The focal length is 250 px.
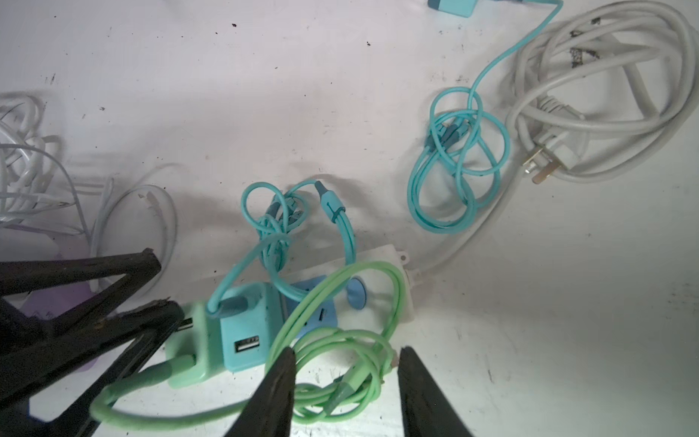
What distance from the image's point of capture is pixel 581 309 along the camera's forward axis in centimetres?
18.1

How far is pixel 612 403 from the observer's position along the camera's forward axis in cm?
16.6

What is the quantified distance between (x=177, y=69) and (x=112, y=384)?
303 millimetres

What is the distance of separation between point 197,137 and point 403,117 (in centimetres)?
21.0

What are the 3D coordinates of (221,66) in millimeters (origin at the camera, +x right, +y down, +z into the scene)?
(-143, -159, 277)

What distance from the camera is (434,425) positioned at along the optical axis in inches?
2.41

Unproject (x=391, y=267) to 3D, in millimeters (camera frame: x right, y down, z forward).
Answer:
(25, 27, 150)

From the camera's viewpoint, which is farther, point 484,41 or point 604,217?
point 484,41

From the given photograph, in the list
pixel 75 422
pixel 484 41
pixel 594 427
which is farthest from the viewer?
pixel 484 41

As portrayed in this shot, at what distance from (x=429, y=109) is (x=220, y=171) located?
0.681ft

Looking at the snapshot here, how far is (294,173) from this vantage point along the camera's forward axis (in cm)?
23.4

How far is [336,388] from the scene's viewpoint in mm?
150

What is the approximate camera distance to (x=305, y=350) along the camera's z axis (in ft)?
0.450

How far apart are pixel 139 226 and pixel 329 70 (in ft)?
0.777

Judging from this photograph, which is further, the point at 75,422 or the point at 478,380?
the point at 478,380

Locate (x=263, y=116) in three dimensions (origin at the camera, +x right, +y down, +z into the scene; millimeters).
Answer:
(-88, -97, 254)

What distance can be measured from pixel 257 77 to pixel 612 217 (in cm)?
33.7

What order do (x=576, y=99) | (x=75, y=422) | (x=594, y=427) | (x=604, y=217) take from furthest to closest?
(x=576, y=99) > (x=604, y=217) > (x=594, y=427) > (x=75, y=422)

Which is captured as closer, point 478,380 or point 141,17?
point 478,380

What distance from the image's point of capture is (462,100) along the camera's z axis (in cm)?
22.9

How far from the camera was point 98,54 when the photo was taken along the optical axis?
307 mm

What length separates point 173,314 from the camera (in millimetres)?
126

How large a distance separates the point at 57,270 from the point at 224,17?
0.301m
